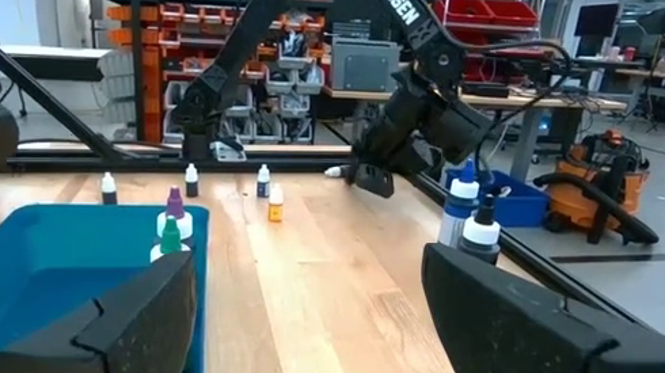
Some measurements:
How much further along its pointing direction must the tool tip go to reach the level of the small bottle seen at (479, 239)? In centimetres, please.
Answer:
about 23.5 cm
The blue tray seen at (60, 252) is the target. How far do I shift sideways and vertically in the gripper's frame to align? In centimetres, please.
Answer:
left: 22.2 cm, then down: 16.3 cm
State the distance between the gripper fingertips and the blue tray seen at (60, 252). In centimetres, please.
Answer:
about 40.2 cm
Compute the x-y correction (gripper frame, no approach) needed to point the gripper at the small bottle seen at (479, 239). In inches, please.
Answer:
right: 6.6 in, then down: 4.6 in
